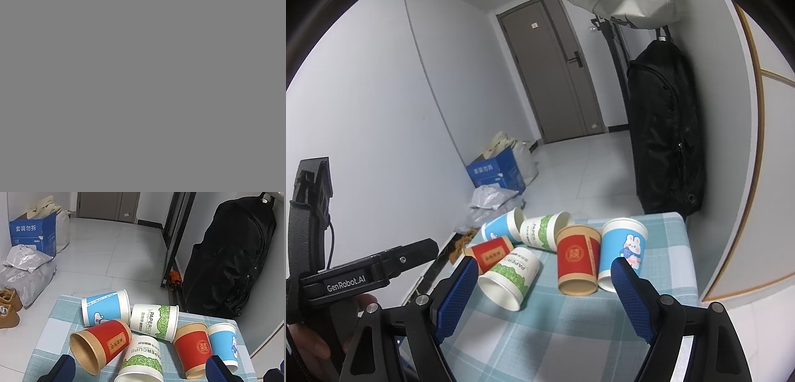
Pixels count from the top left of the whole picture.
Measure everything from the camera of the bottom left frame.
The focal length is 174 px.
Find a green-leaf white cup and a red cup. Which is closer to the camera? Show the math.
Green-leaf white cup: pixel (142, 367), depth ≈ 20.4 cm
Red cup: pixel (192, 349), depth ≈ 25.4 cm
Depths: 20.4 < 25.4
Closer to the camera: green-leaf white cup
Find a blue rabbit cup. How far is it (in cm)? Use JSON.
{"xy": [224, 345], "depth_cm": 26.7}
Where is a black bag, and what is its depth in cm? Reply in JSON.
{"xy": [227, 260], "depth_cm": 40.9}
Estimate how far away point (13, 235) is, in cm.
84.5
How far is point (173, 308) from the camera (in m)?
0.30
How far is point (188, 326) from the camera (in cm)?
27.4
